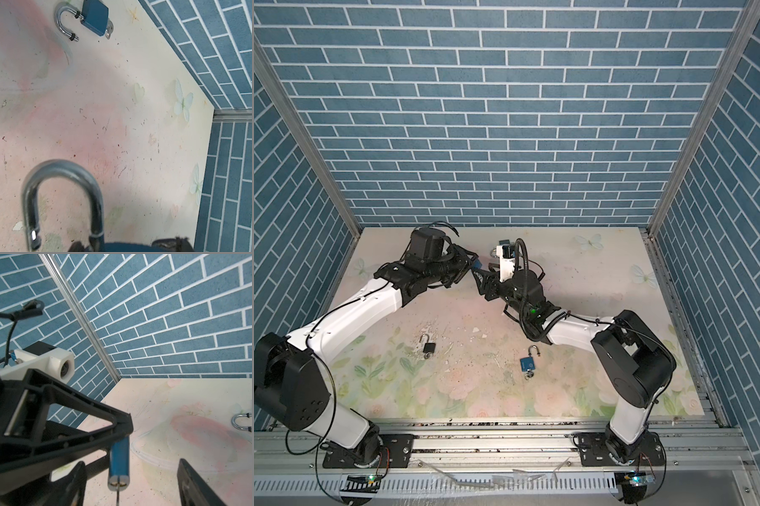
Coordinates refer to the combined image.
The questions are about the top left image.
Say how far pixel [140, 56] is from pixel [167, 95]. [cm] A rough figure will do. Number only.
12
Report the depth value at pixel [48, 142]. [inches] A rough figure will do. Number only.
12
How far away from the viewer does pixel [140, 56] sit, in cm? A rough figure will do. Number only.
45
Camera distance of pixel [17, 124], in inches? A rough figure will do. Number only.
11
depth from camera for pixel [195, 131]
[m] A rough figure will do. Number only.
0.66
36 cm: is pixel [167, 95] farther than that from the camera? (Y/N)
Y
